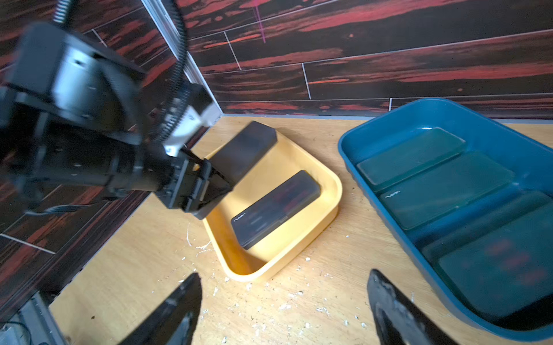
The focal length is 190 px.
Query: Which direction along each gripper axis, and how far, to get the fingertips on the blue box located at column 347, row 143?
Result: Right by 0.142 metres; down by 0.051 metres; forward by 0.345 metres
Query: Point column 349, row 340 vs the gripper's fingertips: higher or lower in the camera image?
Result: Lower
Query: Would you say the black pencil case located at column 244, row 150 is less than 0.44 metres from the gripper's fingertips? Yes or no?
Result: Yes
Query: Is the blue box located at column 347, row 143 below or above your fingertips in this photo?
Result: Above
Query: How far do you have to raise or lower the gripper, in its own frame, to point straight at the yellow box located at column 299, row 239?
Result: Down by 0.142 metres
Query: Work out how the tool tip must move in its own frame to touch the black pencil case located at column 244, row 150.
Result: Left by 0.069 metres; down by 0.034 metres; forward by 0.256 metres
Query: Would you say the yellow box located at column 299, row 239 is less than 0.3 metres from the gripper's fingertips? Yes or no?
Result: Yes
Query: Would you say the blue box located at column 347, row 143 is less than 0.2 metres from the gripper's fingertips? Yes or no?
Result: No
